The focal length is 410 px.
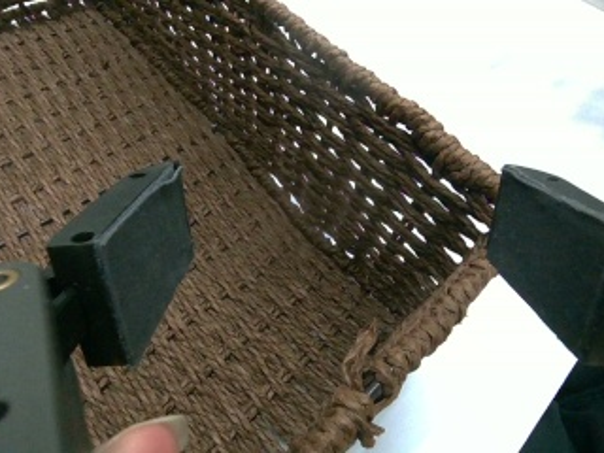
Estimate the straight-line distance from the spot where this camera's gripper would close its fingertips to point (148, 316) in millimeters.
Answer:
51

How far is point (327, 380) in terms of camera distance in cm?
20.9

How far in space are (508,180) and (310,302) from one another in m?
0.153

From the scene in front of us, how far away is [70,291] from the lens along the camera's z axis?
7.2 cm

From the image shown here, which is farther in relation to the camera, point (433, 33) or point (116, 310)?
point (433, 33)

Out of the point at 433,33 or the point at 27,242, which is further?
the point at 433,33

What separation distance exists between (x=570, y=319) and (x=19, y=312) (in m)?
0.097

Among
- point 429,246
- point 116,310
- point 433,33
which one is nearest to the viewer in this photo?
point 116,310

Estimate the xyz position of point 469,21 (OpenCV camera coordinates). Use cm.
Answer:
(18.2, -22.3, 43.8)

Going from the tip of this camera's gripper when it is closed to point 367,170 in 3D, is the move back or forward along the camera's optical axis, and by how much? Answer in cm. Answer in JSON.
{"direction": "forward", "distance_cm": 8.0}

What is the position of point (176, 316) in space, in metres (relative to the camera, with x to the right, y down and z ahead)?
(-0.065, 0.047, 0.217)

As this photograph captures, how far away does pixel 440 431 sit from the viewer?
8.00 inches

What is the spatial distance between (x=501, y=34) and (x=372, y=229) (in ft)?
1.169

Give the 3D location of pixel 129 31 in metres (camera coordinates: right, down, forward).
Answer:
(-0.135, -0.153, 0.325)

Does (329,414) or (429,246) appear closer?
(329,414)

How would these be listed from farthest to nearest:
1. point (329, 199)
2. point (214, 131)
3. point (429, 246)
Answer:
point (214, 131), point (329, 199), point (429, 246)

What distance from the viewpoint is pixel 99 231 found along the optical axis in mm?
73

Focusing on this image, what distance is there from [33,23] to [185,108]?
148mm

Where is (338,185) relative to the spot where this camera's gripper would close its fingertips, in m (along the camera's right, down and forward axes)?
(0.010, -0.016, 0.104)

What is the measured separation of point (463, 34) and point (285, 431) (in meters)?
0.414

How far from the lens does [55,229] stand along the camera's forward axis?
0.236 metres

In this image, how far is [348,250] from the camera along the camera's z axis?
0.776ft

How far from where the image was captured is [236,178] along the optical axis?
0.890ft

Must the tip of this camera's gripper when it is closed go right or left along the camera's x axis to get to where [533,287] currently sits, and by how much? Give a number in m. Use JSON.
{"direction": "right", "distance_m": 0.042}

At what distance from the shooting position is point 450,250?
0.171 m

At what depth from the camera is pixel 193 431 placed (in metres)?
0.188

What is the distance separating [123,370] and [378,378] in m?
0.149
